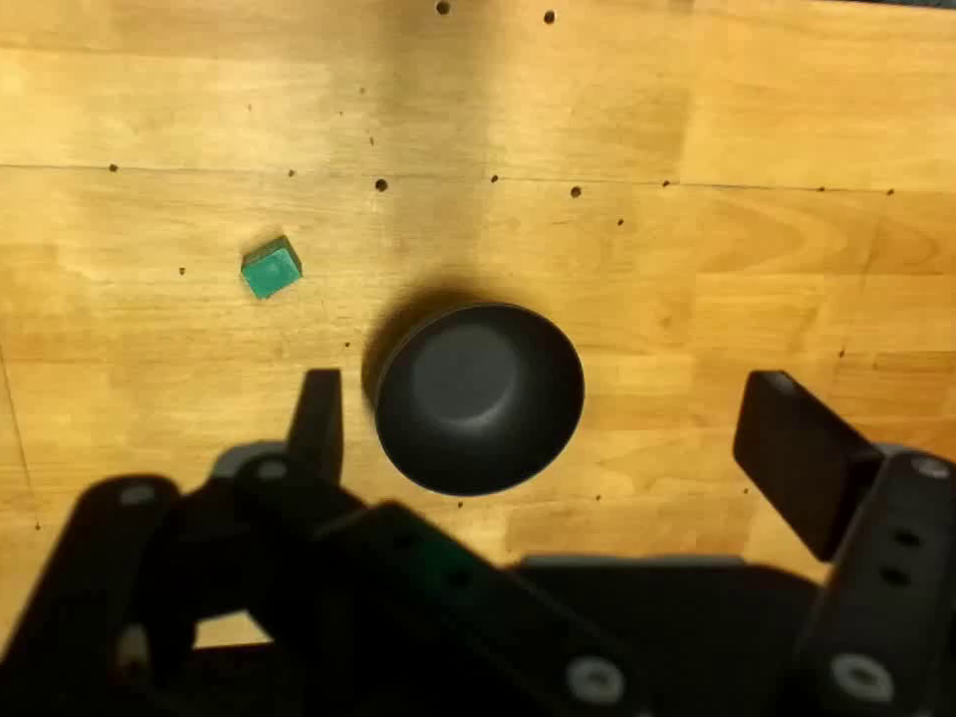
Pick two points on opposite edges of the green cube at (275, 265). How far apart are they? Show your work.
Real span ≈ 4.1 cm
Opposite edges: (247, 281), (295, 254)
Span in pixels = √((295 − 247)² + (281 − 254)²) = 55 px
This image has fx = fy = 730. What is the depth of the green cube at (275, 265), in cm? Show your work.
Depth = focal length × real span ÷ span in pixels = 730 × 4.1 ÷ 55 = 54.4 cm
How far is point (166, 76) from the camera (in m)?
0.507
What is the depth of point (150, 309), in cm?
55.2
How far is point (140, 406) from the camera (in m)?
0.578
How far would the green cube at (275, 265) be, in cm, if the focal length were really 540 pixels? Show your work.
Depth = focal length × real span ÷ span in pixels = 540 × 4.1 ÷ 55 = 40.3 cm
